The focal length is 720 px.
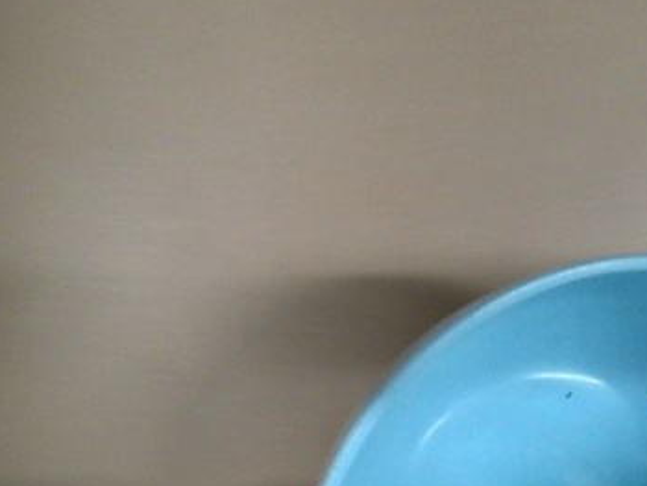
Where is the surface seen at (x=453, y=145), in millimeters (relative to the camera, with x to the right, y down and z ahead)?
(37, -27, 203)

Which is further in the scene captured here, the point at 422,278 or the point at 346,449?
the point at 422,278

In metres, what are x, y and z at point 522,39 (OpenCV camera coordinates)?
(0.056, -0.057, 0.205)

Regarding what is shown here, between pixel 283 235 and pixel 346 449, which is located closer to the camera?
pixel 346 449

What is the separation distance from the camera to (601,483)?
0.172m

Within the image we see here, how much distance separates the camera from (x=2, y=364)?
7.89 inches

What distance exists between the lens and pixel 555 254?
202 mm

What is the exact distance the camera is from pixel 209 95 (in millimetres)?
205

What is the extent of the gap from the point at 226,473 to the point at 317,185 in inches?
3.34

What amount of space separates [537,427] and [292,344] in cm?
7.0

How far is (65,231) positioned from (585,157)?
14.7cm

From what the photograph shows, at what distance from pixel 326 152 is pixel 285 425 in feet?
0.254

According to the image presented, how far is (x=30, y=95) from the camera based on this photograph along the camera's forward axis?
0.673 feet

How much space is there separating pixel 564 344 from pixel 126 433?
0.121m

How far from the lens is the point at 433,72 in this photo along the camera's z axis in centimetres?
20.5

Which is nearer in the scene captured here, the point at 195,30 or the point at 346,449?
the point at 346,449

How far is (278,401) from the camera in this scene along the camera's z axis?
0.199 meters

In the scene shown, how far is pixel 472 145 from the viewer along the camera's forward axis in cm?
20.3

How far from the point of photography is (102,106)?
20.5 centimetres

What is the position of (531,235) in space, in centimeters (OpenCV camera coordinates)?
(5.9, -0.2, 20.2)

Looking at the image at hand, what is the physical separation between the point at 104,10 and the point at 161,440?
0.121m
